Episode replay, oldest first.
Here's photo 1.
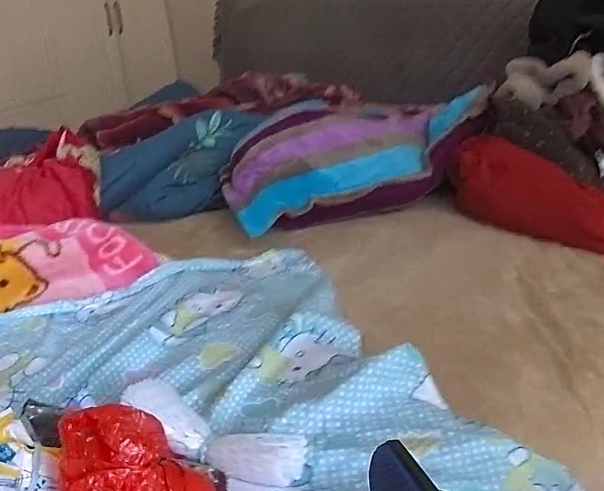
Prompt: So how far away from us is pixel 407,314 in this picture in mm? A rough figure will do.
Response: 510

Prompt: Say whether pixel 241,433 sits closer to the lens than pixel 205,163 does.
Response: yes

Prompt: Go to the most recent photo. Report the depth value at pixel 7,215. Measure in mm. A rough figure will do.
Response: 681

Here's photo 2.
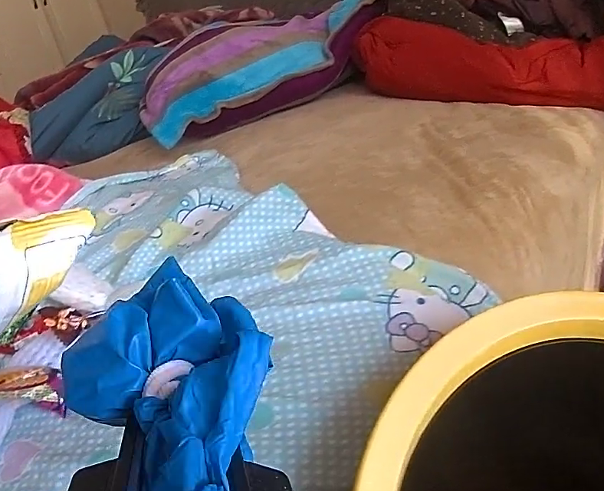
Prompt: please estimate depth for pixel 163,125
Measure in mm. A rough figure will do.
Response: 716

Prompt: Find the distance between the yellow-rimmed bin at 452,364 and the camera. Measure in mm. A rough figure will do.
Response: 225

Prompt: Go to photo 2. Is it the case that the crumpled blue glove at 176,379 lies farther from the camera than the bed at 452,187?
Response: no

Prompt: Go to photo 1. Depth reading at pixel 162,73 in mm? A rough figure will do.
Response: 2895

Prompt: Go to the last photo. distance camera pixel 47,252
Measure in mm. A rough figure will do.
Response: 142

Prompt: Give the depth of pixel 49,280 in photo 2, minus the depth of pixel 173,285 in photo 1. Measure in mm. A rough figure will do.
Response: -402

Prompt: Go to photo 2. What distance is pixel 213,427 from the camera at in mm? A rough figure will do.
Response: 90

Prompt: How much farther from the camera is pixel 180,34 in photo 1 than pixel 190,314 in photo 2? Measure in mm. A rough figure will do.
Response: 2684

